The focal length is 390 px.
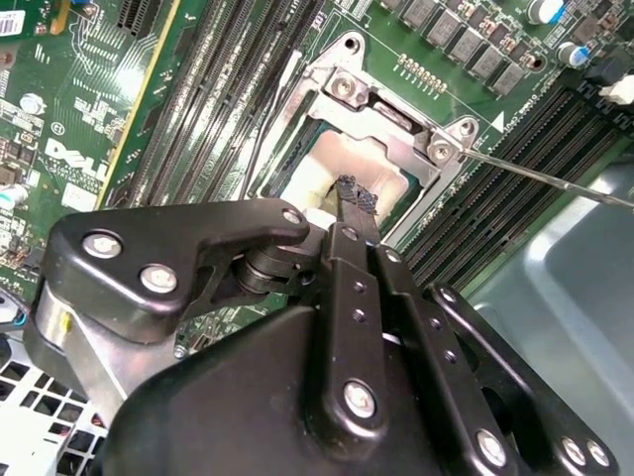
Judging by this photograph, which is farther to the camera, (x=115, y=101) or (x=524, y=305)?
(x=524, y=305)

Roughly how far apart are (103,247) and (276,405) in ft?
0.13

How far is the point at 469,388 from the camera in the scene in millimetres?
77

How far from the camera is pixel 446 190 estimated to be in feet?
0.56

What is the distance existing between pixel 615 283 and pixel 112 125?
0.666ft

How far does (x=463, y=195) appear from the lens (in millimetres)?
171

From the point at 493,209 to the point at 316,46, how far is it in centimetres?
10.3

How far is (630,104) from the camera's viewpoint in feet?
0.45

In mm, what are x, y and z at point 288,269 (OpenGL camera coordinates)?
(-7, -9, -110)

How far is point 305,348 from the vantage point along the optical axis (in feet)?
0.26

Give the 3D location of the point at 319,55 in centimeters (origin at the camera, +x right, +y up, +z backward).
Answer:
(0.1, 6.5, -14.1)

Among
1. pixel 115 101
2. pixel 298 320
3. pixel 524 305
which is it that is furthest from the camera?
pixel 524 305

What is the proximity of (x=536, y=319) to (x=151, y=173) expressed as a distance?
0.565 feet

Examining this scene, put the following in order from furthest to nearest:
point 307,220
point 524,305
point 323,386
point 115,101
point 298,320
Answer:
point 524,305 > point 115,101 > point 307,220 > point 298,320 > point 323,386

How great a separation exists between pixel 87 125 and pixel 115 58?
0.03m

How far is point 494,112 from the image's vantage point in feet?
0.50

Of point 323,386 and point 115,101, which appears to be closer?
point 323,386

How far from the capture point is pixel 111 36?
0.455 feet

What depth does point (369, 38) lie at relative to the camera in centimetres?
13.9

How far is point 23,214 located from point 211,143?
0.10 meters

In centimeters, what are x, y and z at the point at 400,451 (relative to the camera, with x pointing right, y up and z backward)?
(1.4, -3.6, -6.5)

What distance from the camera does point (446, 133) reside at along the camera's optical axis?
6.03 inches
